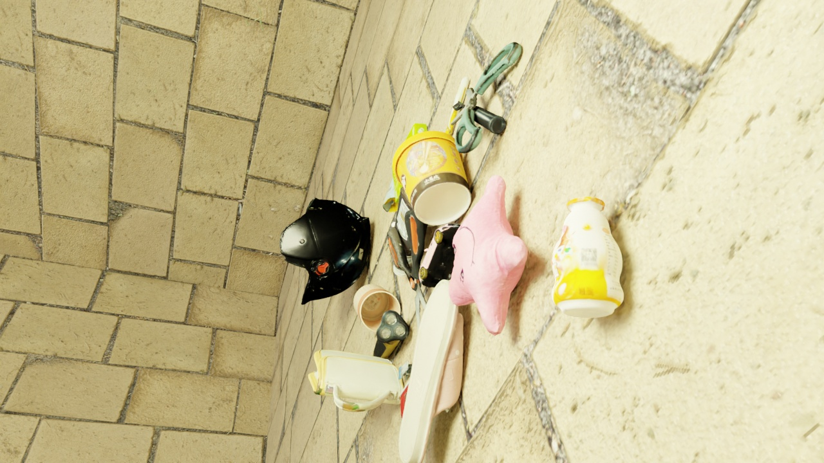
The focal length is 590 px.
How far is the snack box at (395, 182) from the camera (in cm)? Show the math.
Edge pixels: (423, 123), (393, 194)
Physical span across the view ≈ 14.4 cm
Span in pixels = √((423 − 393)² + (194 − 123)²) = 77 px
Depth = focal length × physical span ÷ span in pixels = 590 × 14.4 ÷ 77 = 110.3 cm
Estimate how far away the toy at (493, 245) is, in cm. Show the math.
Edge pixels: (501, 177), (457, 306)
Physical span across the view ≈ 17.2 cm
Span in pixels = √((501 − 457)² + (306 − 177)²) = 136 px
Depth = focal length × physical span ÷ span in pixels = 590 × 17.2 ÷ 136 = 74.6 cm
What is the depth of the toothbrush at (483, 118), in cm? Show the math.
Edge pixels: (454, 105), (505, 128)
Physical span across the view ≈ 9.1 cm
Span in pixels = √((505 − 454)² + (128 − 105)²) = 56 px
Depth = focal length × physical span ÷ span in pixels = 590 × 9.1 ÷ 56 = 95.9 cm
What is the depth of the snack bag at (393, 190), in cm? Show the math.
Edge pixels: (420, 123), (386, 212)
Physical span across the view ≈ 20.1 cm
Span in pixels = √((420 − 386)² + (212 − 123)²) = 95 px
Depth = focal length × physical span ÷ span in pixels = 590 × 20.1 ÷ 95 = 124.8 cm
